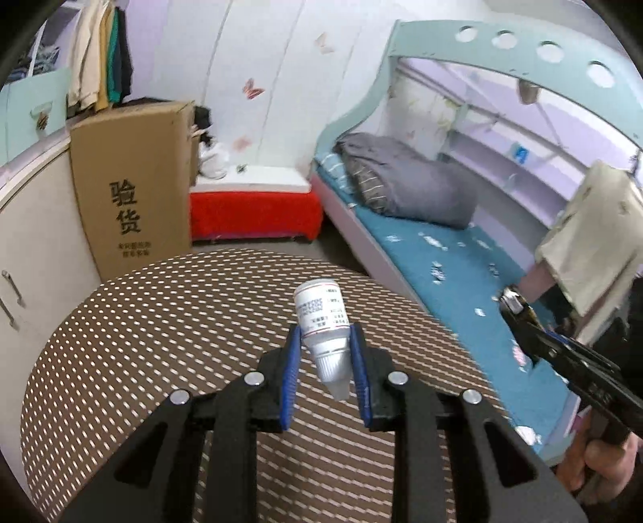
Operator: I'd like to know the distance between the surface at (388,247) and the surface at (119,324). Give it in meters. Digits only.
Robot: 0.979
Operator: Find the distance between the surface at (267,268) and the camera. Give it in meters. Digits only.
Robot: 0.318
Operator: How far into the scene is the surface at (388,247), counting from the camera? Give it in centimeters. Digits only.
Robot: 102.3
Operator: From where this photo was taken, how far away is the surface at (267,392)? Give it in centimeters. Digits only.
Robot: 7.5
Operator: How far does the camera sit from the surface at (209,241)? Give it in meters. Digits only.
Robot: 1.374
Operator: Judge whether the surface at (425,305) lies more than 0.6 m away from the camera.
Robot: Yes.
